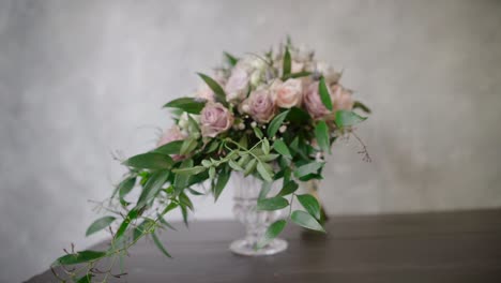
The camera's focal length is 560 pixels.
Depth to the white rose @ (237, 85), please. (in inches) A rough figure will do.
32
distance from camera to the vase pedestal base @ (263, 251) in inches? A rough figure will do.
34
Please report the distance between the lens and the pink rose @ (314, 102). (in inches) A rough figure will do.
32
The green leaf @ (79, 257) is how far from the camera in inches? A rough figure will do.
28
From the camera's point of view, is the spot at pixel (325, 47) or the glass vase @ (253, 218) farther away?
spot at pixel (325, 47)
Out of the spot at pixel (468, 76) and the spot at pixel (271, 94), which is closer in?
spot at pixel (271, 94)
